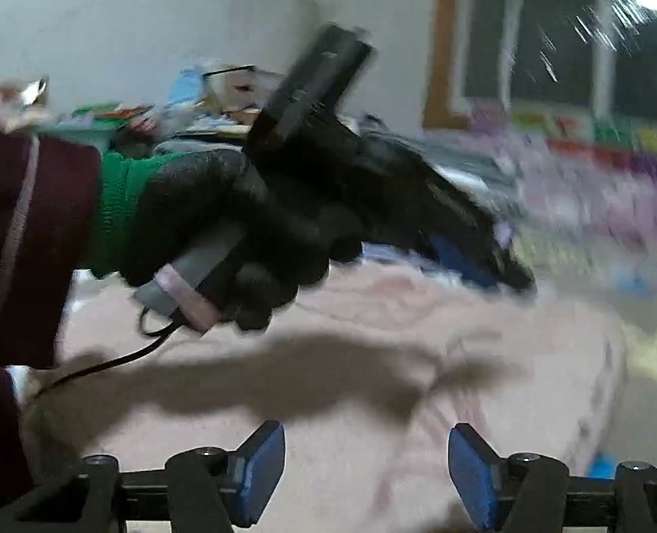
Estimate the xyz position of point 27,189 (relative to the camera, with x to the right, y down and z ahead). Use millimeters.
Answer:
(-133, -37, 192)

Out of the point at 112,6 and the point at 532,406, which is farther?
the point at 112,6

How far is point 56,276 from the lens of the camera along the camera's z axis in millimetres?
207

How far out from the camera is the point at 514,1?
1.77 m

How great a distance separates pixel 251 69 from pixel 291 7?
531mm

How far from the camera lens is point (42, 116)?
1161 millimetres

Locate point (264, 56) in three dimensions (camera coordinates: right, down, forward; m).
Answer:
(-0.315, -1.007, 2.241)

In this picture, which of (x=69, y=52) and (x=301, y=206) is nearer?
(x=301, y=206)

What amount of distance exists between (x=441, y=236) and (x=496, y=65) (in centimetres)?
194.8

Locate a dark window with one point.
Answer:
[609, 9]

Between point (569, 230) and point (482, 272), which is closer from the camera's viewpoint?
point (482, 272)

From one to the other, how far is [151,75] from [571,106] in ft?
5.37

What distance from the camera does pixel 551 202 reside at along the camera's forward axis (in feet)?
4.71

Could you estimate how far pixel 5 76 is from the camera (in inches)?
54.29

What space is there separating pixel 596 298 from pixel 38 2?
1.89m

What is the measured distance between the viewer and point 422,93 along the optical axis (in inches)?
82.76

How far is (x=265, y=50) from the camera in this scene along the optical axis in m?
2.23

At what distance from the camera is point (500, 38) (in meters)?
1.84
